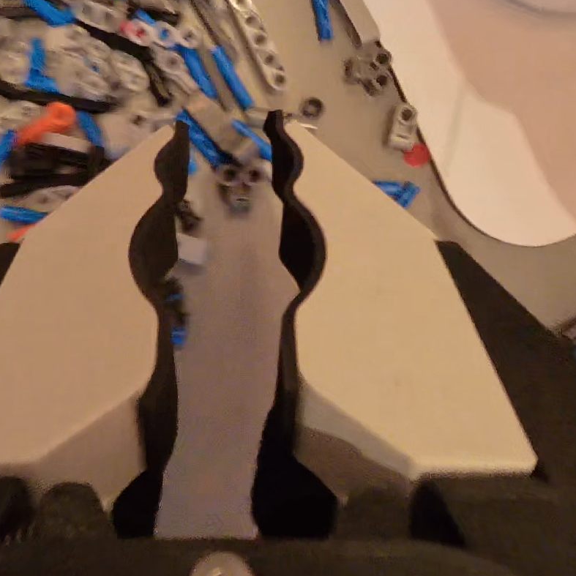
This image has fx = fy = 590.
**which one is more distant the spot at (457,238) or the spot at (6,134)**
spot at (457,238)

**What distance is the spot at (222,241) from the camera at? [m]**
0.195

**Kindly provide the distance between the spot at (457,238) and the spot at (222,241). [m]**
0.082

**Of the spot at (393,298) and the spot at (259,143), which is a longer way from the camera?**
spot at (259,143)

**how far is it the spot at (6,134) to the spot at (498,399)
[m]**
0.165

